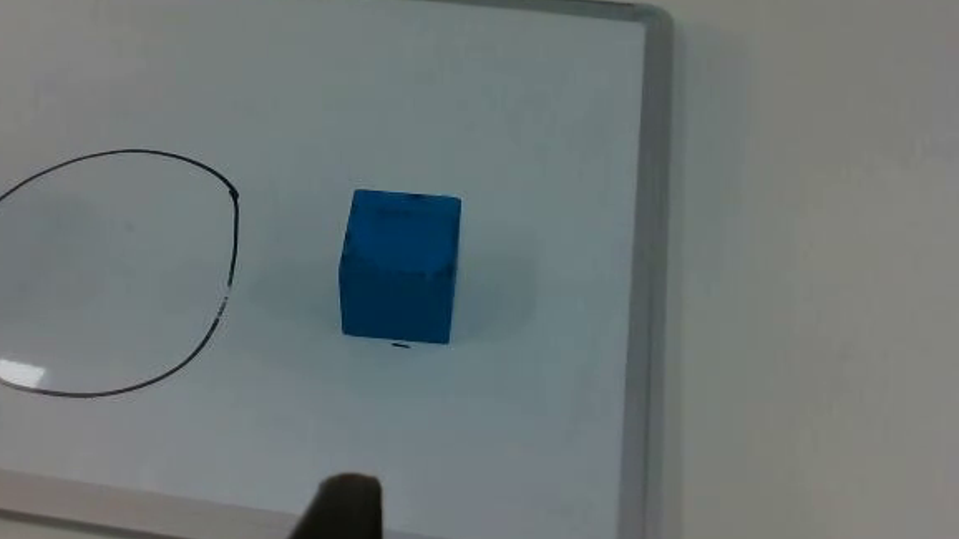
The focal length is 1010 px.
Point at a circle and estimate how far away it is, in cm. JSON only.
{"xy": [83, 289], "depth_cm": 48.9}
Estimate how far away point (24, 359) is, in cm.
46.3
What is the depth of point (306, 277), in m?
0.492
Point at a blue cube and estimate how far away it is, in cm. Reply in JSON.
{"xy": [400, 242], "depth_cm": 43.8}
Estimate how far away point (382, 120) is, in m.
0.568
